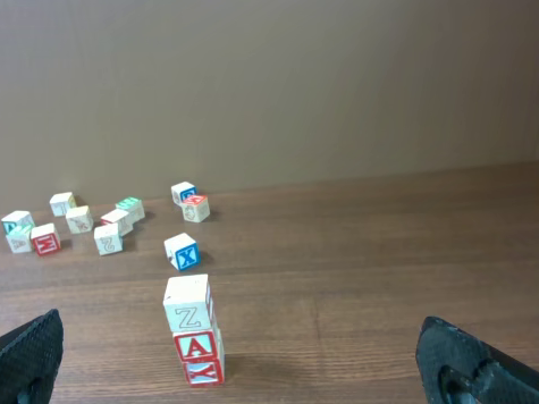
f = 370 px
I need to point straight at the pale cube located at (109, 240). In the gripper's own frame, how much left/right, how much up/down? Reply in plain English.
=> Shift 17.5 cm left and 17.9 cm down.
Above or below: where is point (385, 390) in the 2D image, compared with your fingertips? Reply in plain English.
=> In the 2D image, point (385, 390) is below the fingertips.
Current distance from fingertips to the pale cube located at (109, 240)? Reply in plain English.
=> It measures 42.6 cm.
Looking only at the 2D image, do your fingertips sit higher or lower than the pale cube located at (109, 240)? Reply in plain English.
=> The fingertips are lower in the 2D image.
